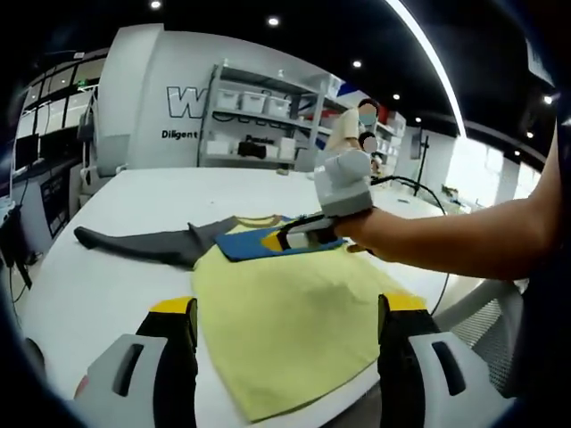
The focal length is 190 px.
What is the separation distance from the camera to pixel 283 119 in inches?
85.91

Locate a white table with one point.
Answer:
(107,294)

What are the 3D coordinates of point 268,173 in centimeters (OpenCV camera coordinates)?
(-13.2, -24.6, 114.0)

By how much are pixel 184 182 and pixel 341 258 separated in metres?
0.674

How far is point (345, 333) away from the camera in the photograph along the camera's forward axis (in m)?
0.213

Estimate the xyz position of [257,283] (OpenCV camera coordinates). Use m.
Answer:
(-0.051, 0.109, 0.281)

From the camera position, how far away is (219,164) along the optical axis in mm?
2479

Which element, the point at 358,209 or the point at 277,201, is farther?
the point at 277,201

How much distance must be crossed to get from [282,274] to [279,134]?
9.770 ft

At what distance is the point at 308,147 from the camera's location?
262.7cm

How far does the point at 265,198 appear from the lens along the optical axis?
2.233 feet

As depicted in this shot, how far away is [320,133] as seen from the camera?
323.9 cm

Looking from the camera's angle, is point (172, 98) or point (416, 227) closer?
point (416, 227)

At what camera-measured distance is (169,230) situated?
0.364 m

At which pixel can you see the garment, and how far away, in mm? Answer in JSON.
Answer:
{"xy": [294, 312], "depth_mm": 240}

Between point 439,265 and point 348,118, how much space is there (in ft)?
5.636

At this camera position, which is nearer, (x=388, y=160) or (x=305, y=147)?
(x=305, y=147)

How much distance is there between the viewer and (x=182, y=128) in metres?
2.084

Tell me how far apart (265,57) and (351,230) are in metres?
3.196
